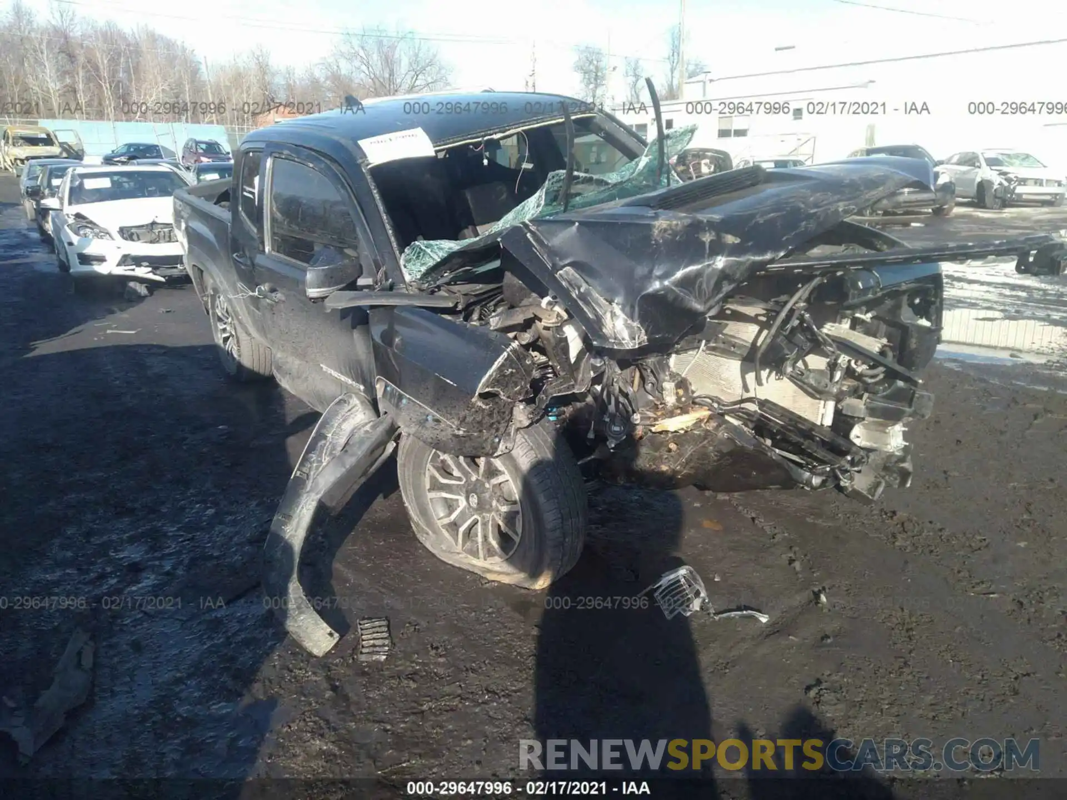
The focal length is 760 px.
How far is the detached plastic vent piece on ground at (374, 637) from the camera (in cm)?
320.1
